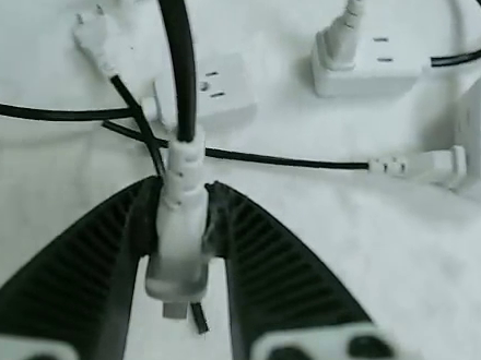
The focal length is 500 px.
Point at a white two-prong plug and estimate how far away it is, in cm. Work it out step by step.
Location: (353, 62)
Edge pixels: (334, 96), (386, 35)
Apparent size = √((386 - 334)² + (96 - 35)²) = 80 px
Real size ≈ 3.7 cm
Depth = focal length × real size / apparent size = 500 × 3.7 / 80 = 23.1 cm
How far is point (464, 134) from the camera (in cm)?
21.6
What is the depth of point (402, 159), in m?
0.215
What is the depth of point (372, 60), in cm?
23.2
